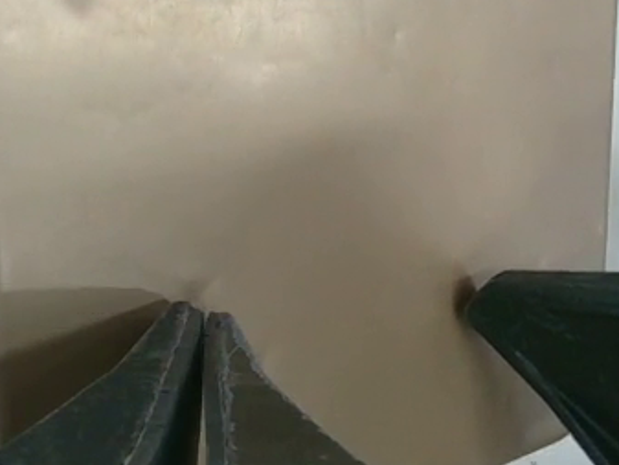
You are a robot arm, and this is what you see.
[request] From this vantage point, how far off is pixel x=190, y=124? (in centimeters)
[reply] 14.6 cm
[request] Camera-to-pixel x=331, y=105 range? (in centimeters)
[reply] 16.8 cm
[request] Between pixel x=258, y=234 and pixel x=612, y=250, what's closest to the camera?
[reply] pixel x=258, y=234
[request] How far would I have to move to get from pixel x=292, y=311 to pixel x=316, y=403 in a straight line? (in centimeters)
[reply] 2.2 cm
